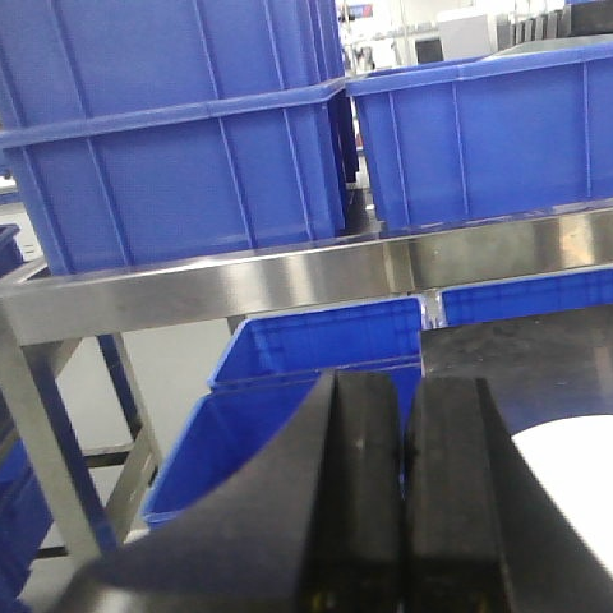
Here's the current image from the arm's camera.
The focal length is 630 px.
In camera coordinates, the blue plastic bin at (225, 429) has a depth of 45.1 inches.
